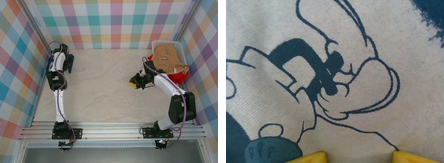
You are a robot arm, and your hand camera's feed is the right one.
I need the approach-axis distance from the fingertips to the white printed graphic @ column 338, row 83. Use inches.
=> 0.2 inches.
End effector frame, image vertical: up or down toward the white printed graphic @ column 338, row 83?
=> Up.
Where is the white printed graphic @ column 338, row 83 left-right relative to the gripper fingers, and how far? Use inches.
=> Left 0.4 inches.
